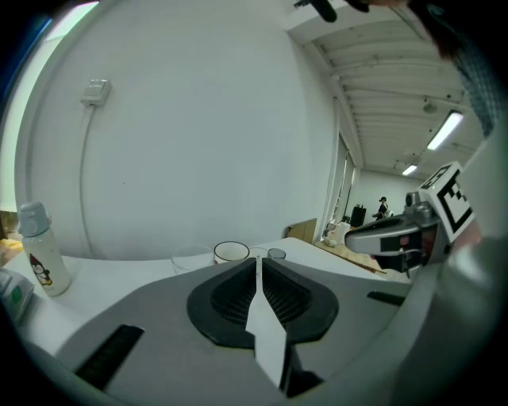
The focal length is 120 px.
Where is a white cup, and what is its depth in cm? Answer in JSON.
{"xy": [231, 253], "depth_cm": 26.0}
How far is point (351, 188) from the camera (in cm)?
365.9
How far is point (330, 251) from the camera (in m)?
1.077
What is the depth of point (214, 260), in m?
0.217
